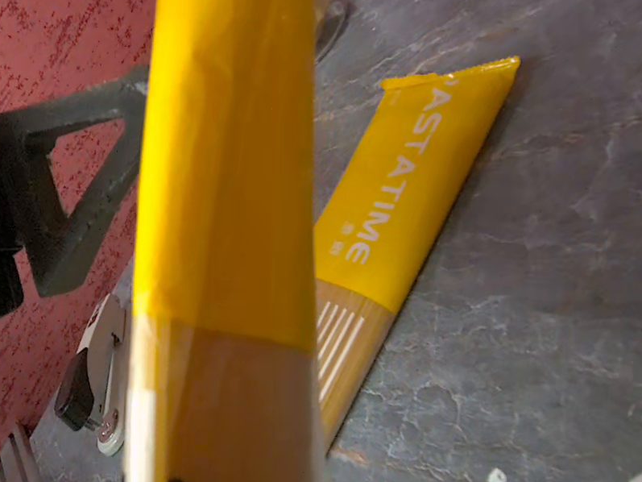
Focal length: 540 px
Query: Need depth of point (605, 441) from the camera. Use cm. No need to be exact.
Result: 25
Query: Is point (358, 141) located more distant from the camera compared to point (173, 417)?
Result: Yes.
Query: Of point (96, 405) and point (60, 440), is the latter farther from the camera?
Result: Yes.
Query: How do point (184, 462) and point (635, 400) compare, which is closer to the camera?
Result: point (184, 462)
